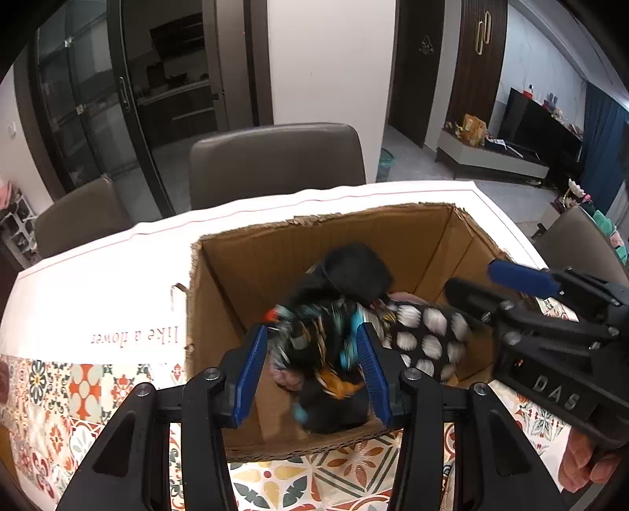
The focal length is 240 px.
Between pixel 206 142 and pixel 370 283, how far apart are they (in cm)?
43.5

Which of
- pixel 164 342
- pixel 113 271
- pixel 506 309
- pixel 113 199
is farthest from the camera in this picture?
pixel 113 199

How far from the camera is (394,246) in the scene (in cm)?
21.9

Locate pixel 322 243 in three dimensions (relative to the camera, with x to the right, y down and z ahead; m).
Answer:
(0.008, -0.019, 0.194)

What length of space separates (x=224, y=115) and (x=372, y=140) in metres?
0.862

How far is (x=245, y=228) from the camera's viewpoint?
169 mm

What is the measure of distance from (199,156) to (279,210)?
0.685 feet

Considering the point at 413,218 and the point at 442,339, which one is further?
the point at 413,218

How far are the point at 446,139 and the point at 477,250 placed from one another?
2379 millimetres

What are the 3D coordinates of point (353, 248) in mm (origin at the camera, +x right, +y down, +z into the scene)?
(35, -15, 197)

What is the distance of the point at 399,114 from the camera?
259.3cm

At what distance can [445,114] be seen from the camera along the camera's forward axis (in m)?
1.784

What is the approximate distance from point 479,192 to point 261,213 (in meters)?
0.534

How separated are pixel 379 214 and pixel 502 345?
0.143 metres

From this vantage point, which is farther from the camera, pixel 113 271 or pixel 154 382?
pixel 113 271

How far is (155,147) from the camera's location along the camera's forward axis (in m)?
2.458

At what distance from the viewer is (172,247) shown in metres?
0.370

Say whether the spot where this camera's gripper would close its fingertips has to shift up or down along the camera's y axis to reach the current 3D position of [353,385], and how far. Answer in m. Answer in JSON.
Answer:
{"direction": "down", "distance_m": 0.054}

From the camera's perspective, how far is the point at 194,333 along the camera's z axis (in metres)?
0.119

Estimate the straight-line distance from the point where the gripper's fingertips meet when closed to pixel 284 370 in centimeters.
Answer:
7.8

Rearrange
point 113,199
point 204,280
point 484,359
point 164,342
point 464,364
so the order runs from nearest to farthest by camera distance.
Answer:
point 204,280
point 484,359
point 464,364
point 164,342
point 113,199

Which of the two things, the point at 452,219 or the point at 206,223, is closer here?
the point at 452,219

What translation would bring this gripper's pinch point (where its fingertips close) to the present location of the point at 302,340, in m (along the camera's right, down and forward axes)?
(-0.007, 0.018, 0.039)

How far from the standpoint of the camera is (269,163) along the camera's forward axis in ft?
1.484

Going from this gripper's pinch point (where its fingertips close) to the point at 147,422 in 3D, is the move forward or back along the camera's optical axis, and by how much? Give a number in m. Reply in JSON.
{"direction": "back", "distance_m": 0.082}

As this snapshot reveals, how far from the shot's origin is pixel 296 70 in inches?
32.56

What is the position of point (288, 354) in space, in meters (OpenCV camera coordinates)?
(-0.017, 0.065, 0.172)
